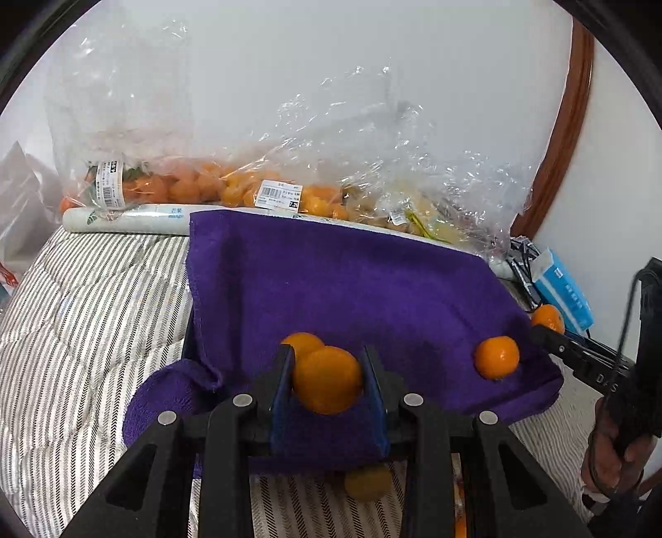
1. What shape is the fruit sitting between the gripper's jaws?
Round, like a ball.
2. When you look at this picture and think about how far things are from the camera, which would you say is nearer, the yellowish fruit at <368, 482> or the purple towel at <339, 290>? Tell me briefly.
The yellowish fruit sits closer.
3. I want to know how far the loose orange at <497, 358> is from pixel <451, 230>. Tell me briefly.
They're about 0.201 m apart.
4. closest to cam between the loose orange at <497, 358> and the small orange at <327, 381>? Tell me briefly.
The small orange is closer to the camera.
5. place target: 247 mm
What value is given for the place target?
The place target is given as 247 mm.
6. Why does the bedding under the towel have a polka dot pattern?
The bedding isn't polka-dotted; it has dark stripes on a light background.
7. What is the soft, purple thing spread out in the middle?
It looks like a purple towel.
